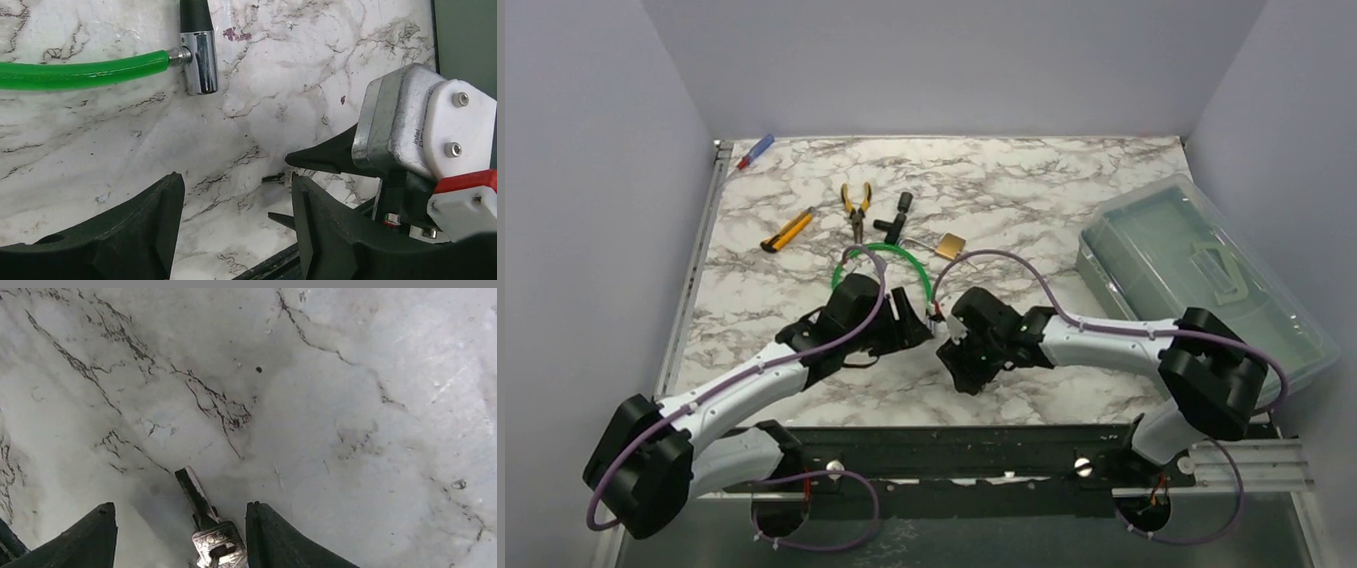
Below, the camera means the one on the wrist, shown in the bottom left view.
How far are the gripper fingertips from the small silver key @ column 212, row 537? Roughly 1.9 cm.
